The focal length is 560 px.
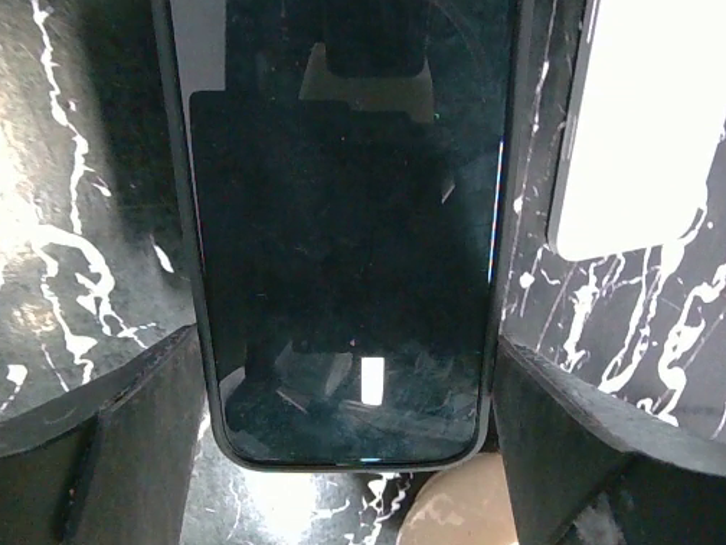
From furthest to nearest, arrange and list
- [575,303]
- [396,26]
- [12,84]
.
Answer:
[575,303], [12,84], [396,26]

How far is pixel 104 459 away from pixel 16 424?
0.045ft

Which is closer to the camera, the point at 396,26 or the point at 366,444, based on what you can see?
the point at 396,26

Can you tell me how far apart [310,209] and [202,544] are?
0.612 feet

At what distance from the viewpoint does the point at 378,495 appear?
267 millimetres

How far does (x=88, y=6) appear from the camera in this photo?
138 mm

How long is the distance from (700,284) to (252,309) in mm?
242

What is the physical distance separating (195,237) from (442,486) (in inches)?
7.19

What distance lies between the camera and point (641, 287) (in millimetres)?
263

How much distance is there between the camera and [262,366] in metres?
0.138

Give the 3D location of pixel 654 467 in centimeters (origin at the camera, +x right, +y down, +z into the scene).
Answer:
(3.6, 2.4, 6.9)

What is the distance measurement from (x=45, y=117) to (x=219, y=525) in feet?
0.584

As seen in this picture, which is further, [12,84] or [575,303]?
[575,303]

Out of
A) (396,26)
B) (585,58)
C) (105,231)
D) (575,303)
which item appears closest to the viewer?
(396,26)

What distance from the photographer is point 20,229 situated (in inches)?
6.16

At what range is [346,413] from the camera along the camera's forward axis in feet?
0.473

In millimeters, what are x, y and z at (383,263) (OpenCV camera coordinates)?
(5, -2, 128)

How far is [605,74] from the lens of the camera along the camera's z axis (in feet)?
0.627

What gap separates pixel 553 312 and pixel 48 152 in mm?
203

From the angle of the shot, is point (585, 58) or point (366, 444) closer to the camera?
point (366, 444)

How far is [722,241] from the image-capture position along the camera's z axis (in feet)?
0.878

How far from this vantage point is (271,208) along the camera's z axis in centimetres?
12.2

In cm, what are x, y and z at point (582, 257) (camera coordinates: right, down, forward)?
(9.0, -0.6, 23.0)
